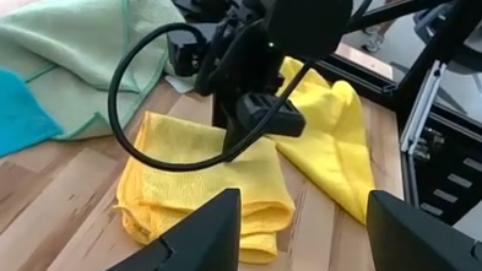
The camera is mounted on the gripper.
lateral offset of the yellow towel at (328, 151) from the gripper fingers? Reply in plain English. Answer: 0.058 m to the right to line up with the yellow towel at (328, 151).
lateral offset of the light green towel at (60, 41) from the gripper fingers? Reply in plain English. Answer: 0.256 m to the left to line up with the light green towel at (60, 41).
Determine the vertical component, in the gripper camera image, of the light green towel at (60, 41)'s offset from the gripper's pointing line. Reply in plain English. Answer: 0.009 m up in the tool frame.
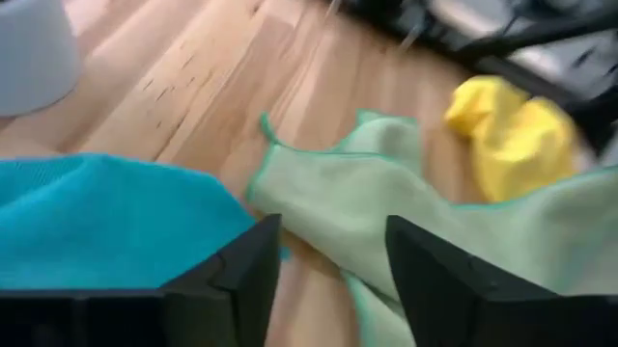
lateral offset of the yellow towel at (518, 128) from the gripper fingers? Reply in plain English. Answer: 0.228 m to the right to line up with the yellow towel at (518, 128).
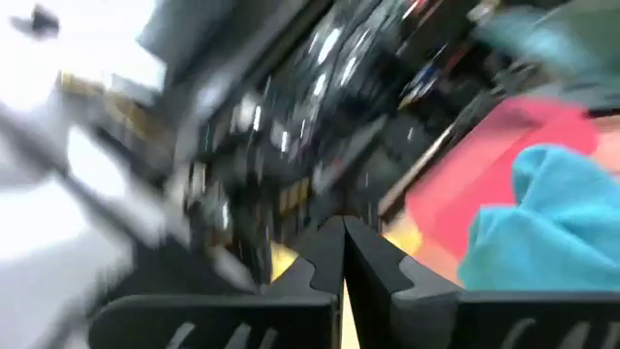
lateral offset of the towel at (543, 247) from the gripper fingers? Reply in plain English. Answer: 0.204 m to the right to line up with the towel at (543, 247).
